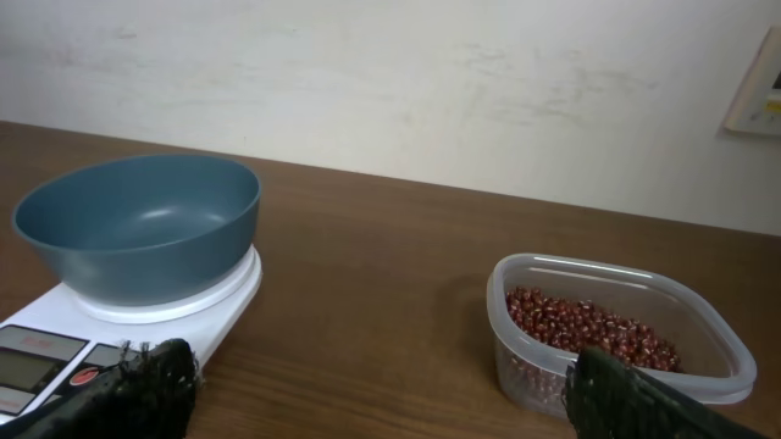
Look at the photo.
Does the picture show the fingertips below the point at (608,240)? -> yes
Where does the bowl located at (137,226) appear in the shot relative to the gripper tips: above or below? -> above
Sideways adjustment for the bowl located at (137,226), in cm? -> 23.6 centimeters left
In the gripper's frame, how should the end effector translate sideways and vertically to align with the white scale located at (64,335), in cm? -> 23.3 centimeters left; 12.3 centimeters down
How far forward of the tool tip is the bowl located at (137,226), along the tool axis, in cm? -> 25.8 centimeters
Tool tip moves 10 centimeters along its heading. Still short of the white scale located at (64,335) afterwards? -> yes
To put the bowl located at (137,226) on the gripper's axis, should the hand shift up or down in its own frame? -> down
